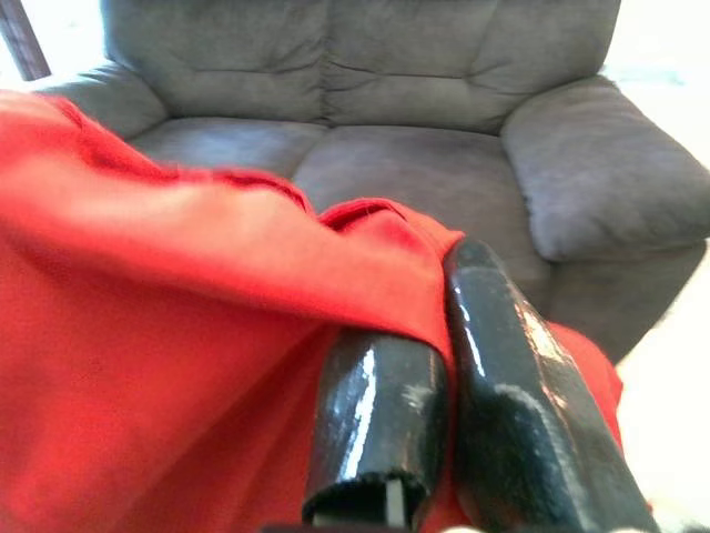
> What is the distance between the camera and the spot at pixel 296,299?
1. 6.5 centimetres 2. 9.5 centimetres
1
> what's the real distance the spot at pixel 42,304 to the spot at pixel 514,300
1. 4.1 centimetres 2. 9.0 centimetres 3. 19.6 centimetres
2
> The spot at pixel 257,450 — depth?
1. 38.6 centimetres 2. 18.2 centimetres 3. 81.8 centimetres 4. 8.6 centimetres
4
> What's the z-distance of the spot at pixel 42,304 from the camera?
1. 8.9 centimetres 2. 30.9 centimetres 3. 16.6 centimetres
1
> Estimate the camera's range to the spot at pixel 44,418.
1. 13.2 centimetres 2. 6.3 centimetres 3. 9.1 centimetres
3
